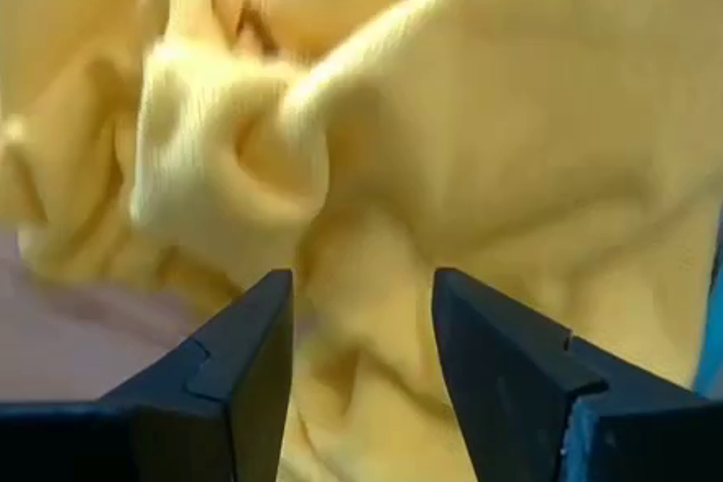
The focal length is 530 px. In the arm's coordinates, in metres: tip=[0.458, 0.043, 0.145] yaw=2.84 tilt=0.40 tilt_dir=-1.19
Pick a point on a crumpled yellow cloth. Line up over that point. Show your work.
Crumpled yellow cloth: at (409, 165)
Going straight down, the gripper lands at: (396, 260)
Gap right in the picture ≈ 0.003 m
Gap up in the picture ≈ 0.026 m
Picture right, in the arm's axes = (cos(yaw), sin(yaw)) = (cos(2.84), sin(2.84)) = (-0.955, 0.297)
Picture up, in the arm's axes = (-sin(yaw), cos(yaw)) = (-0.297, -0.955)
Move = gap right × picture right + gap up × picture up = 0.003 × (-0.955, 0.297) + 0.026 × (-0.297, -0.955) = (-0.011, -0.024) m
Target = tip + move = (0.458, 0.043) + (-0.011, -0.024) = (0.447, 0.019) m
Length of the move = √((-0.011)² + (-0.024)²) = 0.026 m
Lined up before the move (within 0.02 m)? 0.026 ≥ 0.02, so no
